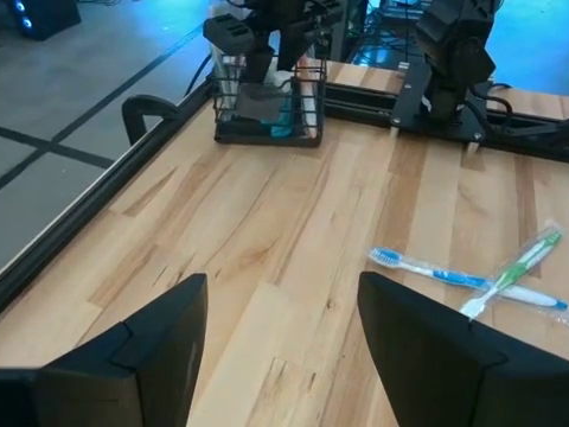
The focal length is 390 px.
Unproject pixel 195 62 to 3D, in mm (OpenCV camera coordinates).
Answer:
(-626, -1053, 2636)

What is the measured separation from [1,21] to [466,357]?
13.503 feet

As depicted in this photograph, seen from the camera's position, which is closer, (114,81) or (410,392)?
(410,392)

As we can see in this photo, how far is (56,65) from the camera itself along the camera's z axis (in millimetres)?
2597

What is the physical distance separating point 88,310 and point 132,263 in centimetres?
6.5

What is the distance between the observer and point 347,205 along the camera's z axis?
47.6 cm

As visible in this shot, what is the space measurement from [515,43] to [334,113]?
2830 millimetres

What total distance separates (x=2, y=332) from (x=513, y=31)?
11.580ft

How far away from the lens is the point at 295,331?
0.359 m

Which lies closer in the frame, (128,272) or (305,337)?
(305,337)

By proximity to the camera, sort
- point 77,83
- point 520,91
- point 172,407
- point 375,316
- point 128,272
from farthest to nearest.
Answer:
point 77,83 → point 520,91 → point 128,272 → point 375,316 → point 172,407

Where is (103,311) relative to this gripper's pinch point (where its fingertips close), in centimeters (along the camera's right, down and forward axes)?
(-18.0, 7.7, 25.6)

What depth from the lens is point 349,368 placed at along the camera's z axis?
1.100 ft

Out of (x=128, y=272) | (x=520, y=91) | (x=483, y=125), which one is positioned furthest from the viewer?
(x=520, y=91)

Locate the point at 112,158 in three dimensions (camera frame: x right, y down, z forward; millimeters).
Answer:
(-871, -278, 1872)

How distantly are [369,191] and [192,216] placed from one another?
22.2 cm

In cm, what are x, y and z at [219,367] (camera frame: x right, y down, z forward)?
(-5.7, 13.5, 33.2)

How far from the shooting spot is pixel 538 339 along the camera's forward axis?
35.9 cm

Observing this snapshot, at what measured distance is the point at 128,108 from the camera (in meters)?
0.579

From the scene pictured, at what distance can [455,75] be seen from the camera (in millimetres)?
498

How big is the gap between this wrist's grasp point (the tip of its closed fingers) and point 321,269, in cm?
30.3

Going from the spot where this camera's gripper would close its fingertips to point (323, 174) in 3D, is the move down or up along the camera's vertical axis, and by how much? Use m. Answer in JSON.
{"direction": "up", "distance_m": 0.071}

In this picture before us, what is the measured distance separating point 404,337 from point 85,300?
14.75 inches

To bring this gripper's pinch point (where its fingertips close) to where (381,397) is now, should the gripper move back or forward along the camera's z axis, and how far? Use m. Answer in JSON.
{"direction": "forward", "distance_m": 0.210}

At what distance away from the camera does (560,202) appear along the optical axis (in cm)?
48.4

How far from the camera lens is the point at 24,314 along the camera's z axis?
14.14 inches
